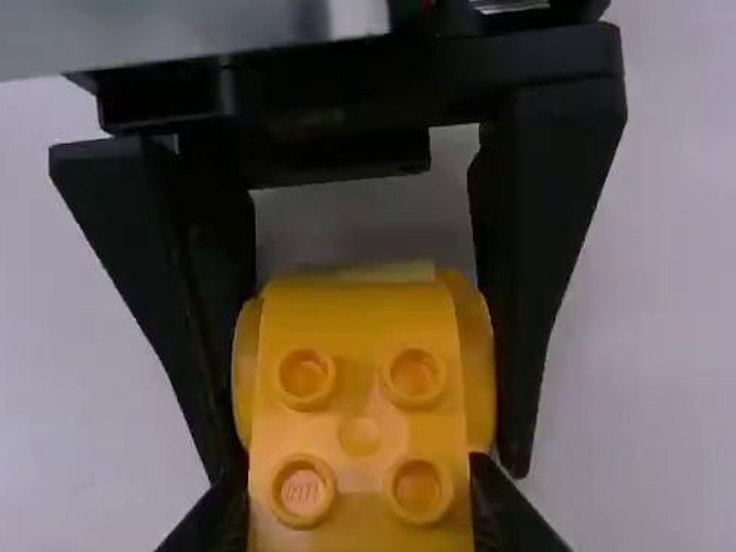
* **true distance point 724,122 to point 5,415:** 21.9 cm.
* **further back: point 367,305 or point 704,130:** Point 704,130.
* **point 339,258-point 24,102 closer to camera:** Point 339,258.
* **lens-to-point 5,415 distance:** 15.0 cm.
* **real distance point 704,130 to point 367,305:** 13.7 cm.
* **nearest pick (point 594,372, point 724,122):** Point 594,372.
